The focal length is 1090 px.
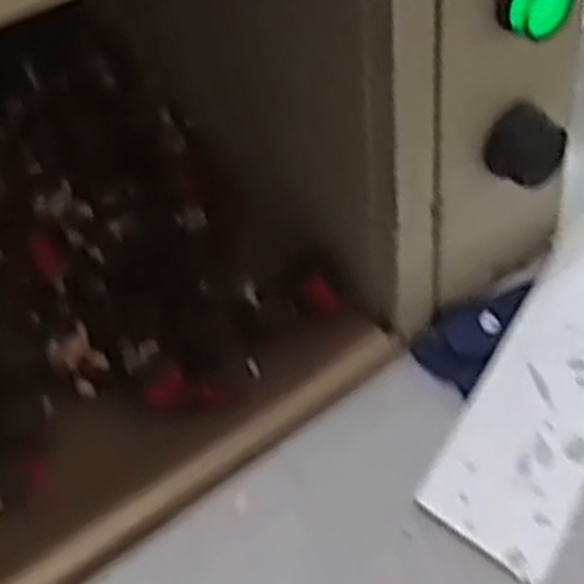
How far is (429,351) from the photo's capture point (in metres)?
0.458

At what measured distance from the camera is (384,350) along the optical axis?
451 millimetres

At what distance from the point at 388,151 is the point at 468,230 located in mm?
74

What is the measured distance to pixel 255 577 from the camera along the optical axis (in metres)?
0.393

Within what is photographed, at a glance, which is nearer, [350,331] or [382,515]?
[382,515]

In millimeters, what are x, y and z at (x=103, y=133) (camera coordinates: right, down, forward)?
(-84, -72, 499)

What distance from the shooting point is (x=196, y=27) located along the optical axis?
454 mm

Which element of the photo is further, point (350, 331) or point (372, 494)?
point (350, 331)

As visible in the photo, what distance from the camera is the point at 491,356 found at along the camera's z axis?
1.486ft

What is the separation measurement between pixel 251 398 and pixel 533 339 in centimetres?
12.2

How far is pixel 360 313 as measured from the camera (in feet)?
1.495

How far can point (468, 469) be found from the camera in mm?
413

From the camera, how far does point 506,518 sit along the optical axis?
0.398 m

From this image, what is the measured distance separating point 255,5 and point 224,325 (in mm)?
125

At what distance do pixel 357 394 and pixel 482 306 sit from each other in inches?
2.73

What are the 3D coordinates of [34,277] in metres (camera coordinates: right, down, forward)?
(-0.106, -0.006, 0.467)

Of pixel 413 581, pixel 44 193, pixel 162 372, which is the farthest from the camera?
pixel 44 193

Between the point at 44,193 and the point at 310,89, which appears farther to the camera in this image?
the point at 44,193

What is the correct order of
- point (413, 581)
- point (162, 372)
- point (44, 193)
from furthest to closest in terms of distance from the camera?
point (44, 193) → point (162, 372) → point (413, 581)

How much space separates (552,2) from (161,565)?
246 mm

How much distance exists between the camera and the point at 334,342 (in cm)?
44.7

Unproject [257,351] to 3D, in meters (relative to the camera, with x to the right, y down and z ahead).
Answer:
(-0.013, 0.023, 0.435)

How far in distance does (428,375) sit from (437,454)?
41mm
